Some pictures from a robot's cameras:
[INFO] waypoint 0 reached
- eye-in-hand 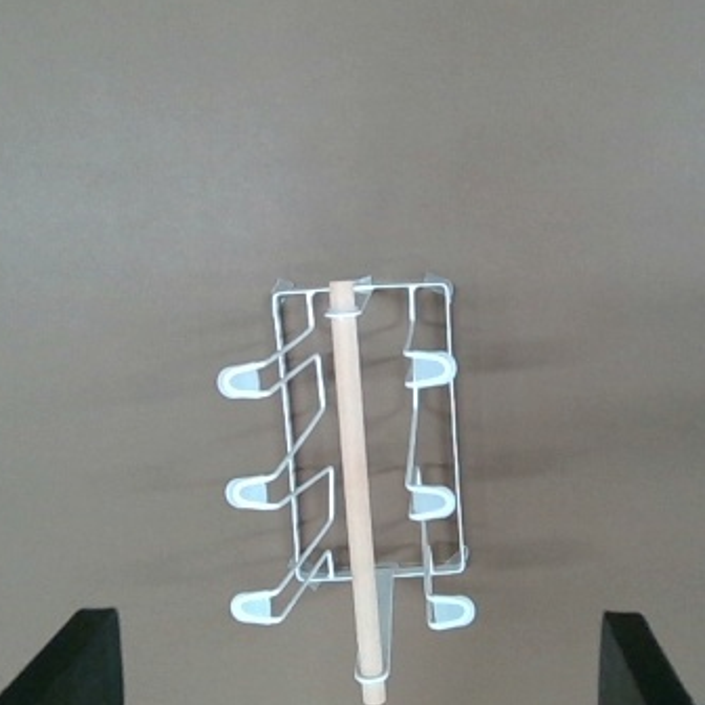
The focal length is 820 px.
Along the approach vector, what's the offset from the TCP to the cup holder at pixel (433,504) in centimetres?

30.5

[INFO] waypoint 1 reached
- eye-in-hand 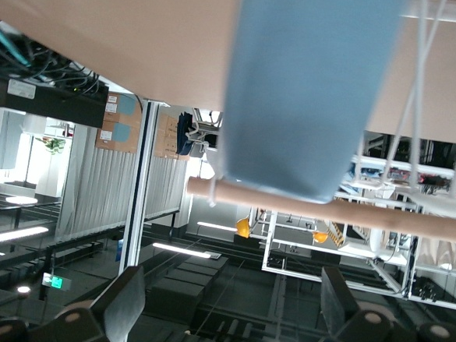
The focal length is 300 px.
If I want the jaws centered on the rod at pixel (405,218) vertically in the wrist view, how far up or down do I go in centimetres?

up 3.4

